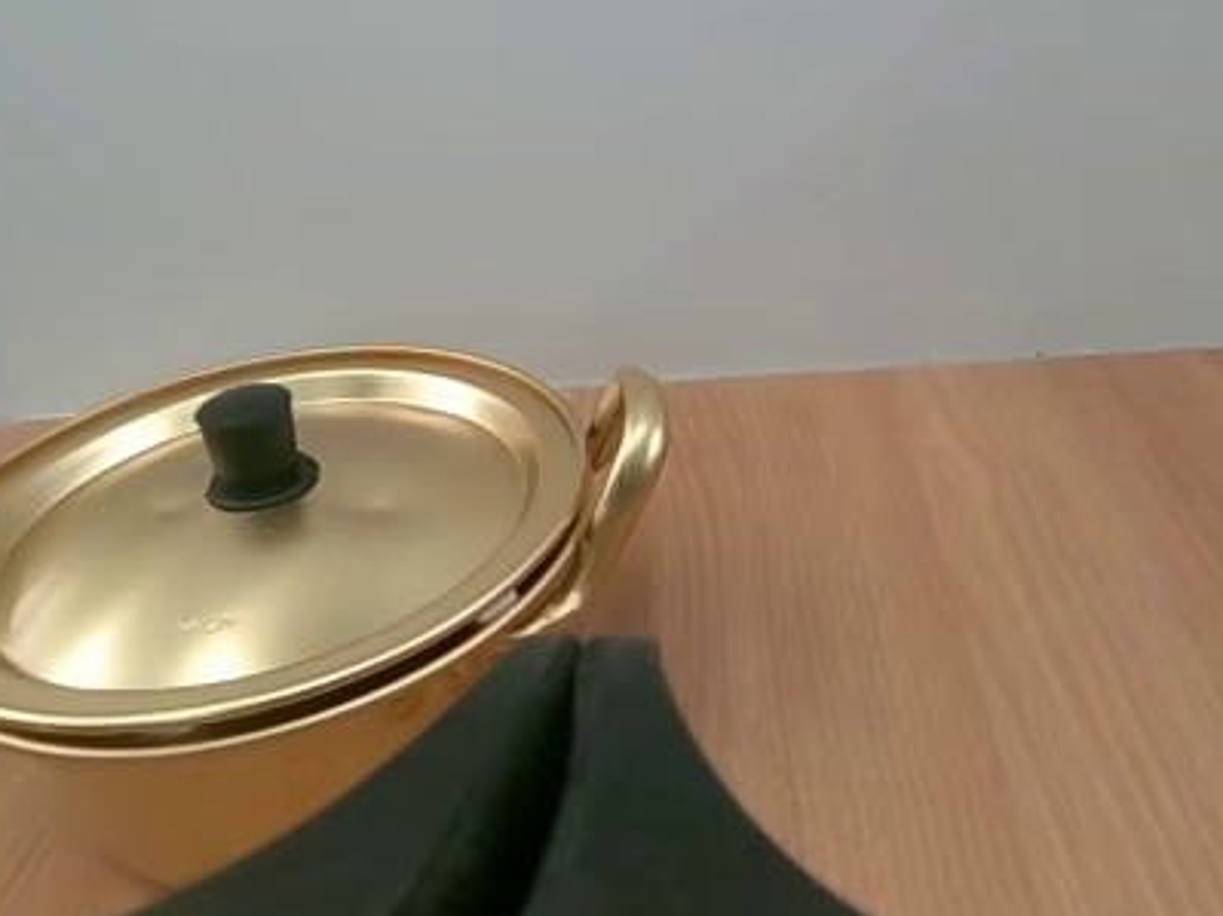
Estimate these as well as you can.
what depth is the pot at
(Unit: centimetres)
23.6 cm
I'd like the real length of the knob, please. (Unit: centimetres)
3.2 cm
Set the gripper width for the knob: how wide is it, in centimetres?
2.0 cm
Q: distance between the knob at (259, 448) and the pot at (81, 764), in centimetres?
8.1 cm
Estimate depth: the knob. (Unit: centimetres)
28.8 cm
